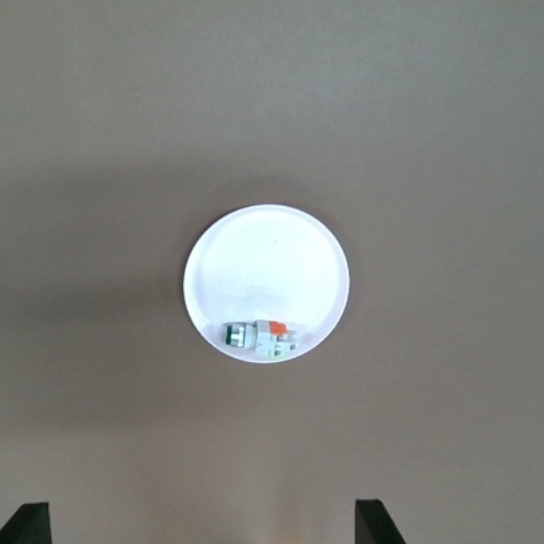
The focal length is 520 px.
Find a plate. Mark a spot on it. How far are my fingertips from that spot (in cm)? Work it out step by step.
Where the fingertips would meet: at (202, 511), depth ≈ 16.4 cm
Plate: at (267, 263), depth ≈ 58.4 cm
Forward = object depth − fingertip depth = 58.4 − 16.4 = 42.0 cm
Right of the fingertips ≈ 4.6 cm
Down from the fingertips ≈ -12.6 cm
Distance = √(forward² + right² + down²) = √(42.0² + 4.6² + (-12.6)²) = 44.1 cm
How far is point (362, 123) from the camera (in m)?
0.533
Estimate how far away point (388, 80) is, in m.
0.518
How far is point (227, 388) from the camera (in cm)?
64.2
